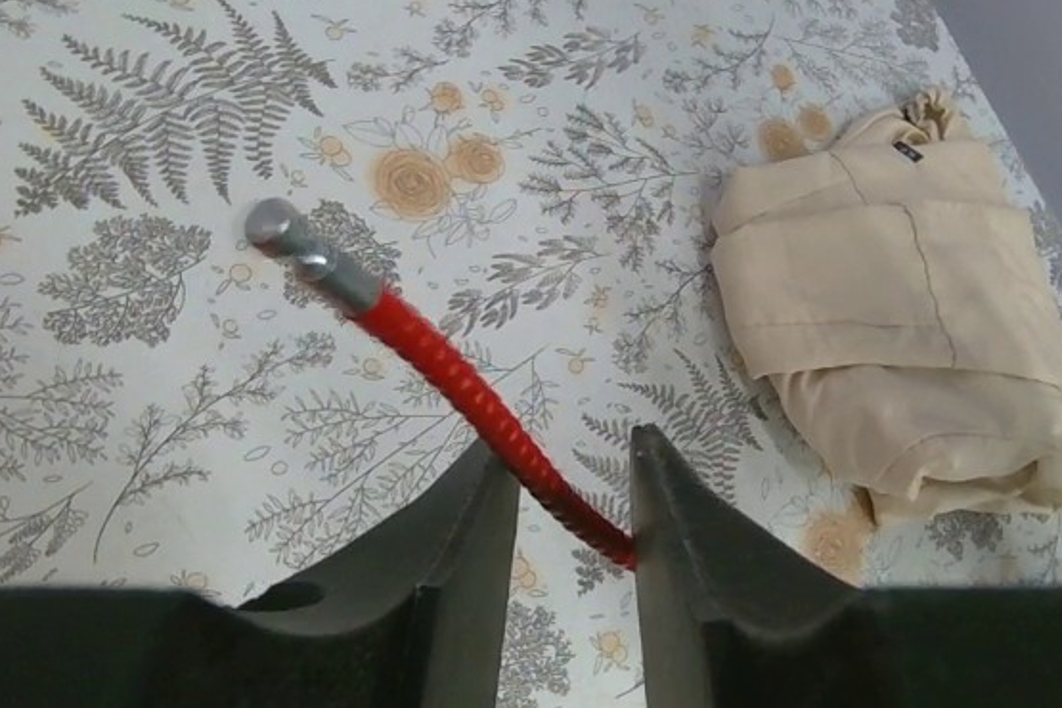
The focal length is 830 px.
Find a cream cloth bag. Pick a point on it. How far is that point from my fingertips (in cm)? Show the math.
Where the fingertips would meet: at (575, 438), depth ≈ 14.9 cm
Cream cloth bag: at (890, 307), depth ≈ 47.0 cm
Ahead = object depth - fingertip depth = 47.0 - 14.9 = 32.1 cm
Right of the fingertips ≈ 17.6 cm
Down from the fingertips ≈ -3.4 cm
Distance = √(ahead² + right² + down²) = √(32.1² + 17.6² + (-3.4)²) = 36.8 cm
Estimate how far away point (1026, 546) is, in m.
0.550
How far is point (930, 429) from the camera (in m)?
0.428
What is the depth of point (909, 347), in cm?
45.9
